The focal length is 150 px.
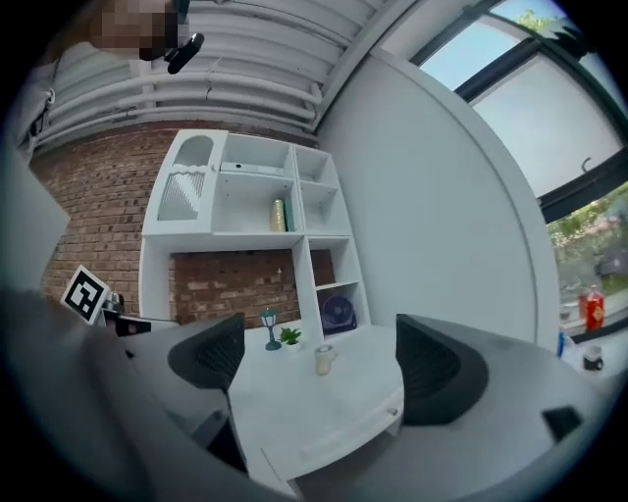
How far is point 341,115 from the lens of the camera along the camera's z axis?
110.8 centimetres

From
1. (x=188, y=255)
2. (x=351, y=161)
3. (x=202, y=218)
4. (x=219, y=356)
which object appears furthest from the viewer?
(x=351, y=161)

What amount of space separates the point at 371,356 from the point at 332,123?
1.823m

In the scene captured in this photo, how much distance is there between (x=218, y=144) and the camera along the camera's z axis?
0.622 metres

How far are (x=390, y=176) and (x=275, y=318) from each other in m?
0.959

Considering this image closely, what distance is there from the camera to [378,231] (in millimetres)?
828

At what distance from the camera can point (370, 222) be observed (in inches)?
34.61

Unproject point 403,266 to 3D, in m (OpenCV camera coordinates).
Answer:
(0.442, 0.099, 0.679)

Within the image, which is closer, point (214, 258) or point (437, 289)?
point (437, 289)

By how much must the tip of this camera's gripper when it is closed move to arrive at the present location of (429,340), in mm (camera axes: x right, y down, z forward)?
(57, -11, -57)

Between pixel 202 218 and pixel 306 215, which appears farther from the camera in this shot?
pixel 306 215

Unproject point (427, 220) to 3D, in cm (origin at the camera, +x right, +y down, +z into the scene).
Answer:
(51.1, -12.1, 58.1)

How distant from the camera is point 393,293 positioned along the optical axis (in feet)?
2.350

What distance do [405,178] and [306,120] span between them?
1.269 meters

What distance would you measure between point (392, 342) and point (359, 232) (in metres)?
0.669

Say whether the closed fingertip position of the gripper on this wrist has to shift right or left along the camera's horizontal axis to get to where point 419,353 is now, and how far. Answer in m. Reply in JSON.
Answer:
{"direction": "right", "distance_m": 0.058}

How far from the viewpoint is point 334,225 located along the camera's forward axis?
37.72 inches

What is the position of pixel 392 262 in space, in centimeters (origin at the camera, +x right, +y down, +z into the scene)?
(41.1, 8.4, 73.5)

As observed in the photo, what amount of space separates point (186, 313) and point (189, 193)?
2.066ft

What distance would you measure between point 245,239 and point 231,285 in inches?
13.12

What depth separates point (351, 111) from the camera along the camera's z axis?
98.8 centimetres

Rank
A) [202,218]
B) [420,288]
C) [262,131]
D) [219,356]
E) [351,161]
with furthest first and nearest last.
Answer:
[262,131]
[351,161]
[420,288]
[202,218]
[219,356]

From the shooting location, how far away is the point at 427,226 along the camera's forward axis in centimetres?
58.2

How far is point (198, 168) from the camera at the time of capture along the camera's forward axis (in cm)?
54.4

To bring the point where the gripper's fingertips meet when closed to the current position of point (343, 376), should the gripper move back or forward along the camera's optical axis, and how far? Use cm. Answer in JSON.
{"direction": "forward", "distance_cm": 23.6}

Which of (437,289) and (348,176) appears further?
(348,176)

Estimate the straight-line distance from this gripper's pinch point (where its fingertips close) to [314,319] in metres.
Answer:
0.606
